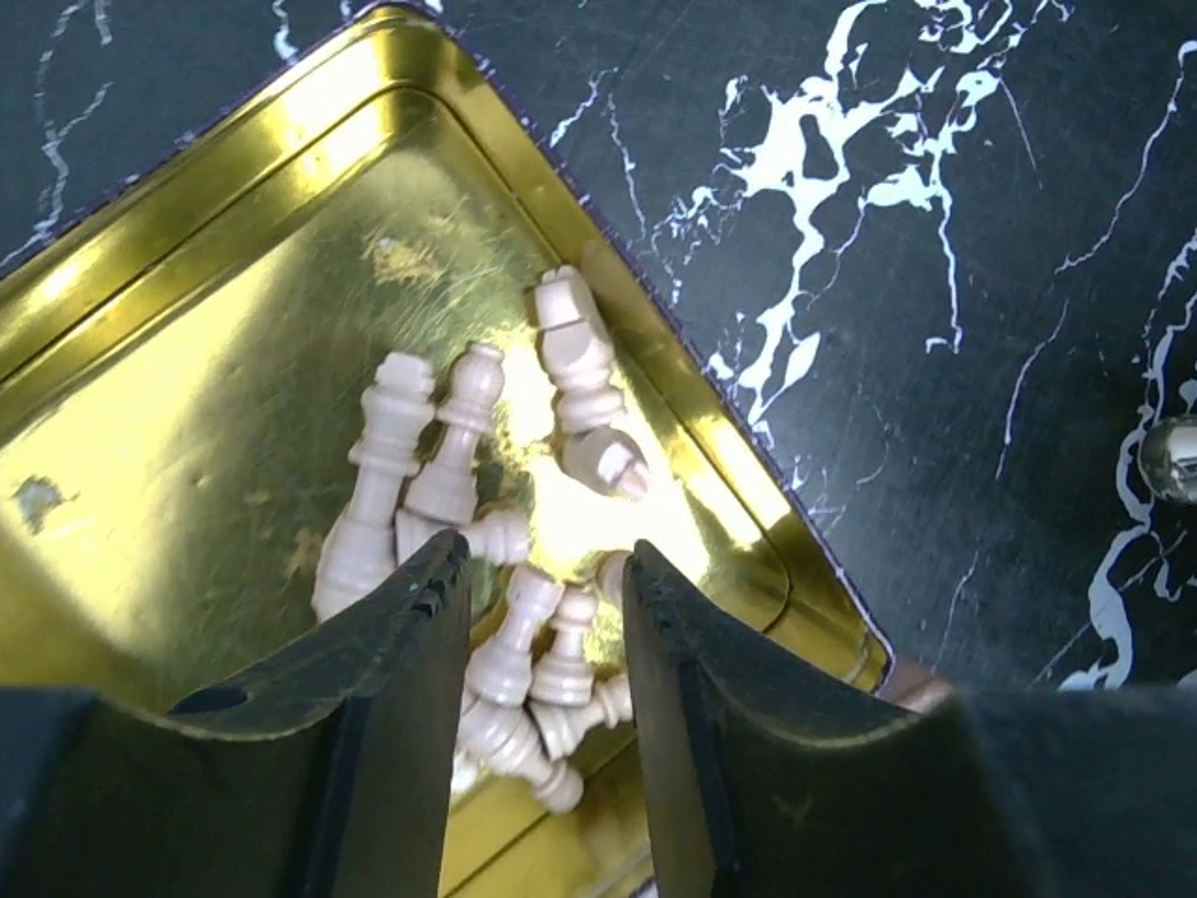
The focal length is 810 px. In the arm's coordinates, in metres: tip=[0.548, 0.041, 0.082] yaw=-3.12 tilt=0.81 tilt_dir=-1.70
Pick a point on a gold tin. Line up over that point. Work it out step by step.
Gold tin: at (58, 468)
Spot straight below the gripper: (513, 514)
Gap right in the picture ≈ -0.106 m
Gap up in the picture ≈ 0.011 m
Picture right, in the arm's axes = (cos(yaw), sin(yaw)) = (cos(-3.12), sin(-3.12)) = (-1.000, -0.022)
Picture up, in the arm's axes = (-sin(yaw), cos(yaw)) = (0.022, -1.000)
Move = gap right · picture right + gap up · picture up = -0.106 · (-1.000, -0.022) + 0.011 · (0.022, -1.000) = (0.106, -0.009) m
New position = tip + move = (0.548, 0.041) + (0.106, -0.009) = (0.654, 0.032) m
Distance to move = √(0.106² + (-0.009)²) = 0.106 m
Lined up to begin with (within 0.02 m)? 0.106 ≥ 0.02, so no
